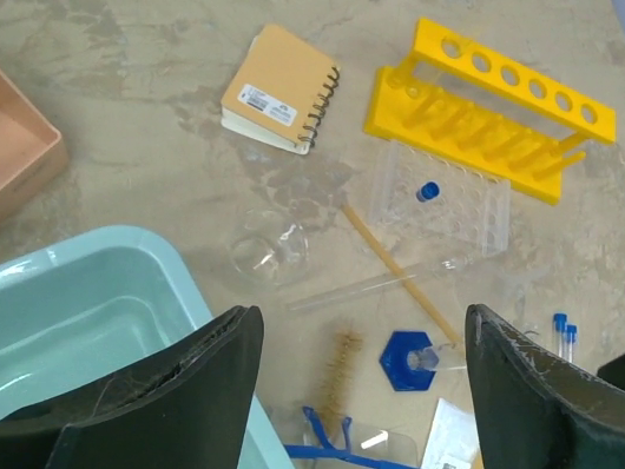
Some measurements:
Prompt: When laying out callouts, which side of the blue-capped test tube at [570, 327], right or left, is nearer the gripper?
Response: Left.

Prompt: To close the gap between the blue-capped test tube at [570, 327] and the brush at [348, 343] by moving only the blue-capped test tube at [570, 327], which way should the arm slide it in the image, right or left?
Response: Left.

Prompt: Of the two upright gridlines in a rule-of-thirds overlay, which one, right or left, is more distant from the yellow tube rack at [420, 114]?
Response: Left.

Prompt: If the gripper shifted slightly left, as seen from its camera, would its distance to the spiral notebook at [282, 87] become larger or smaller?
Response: Smaller.

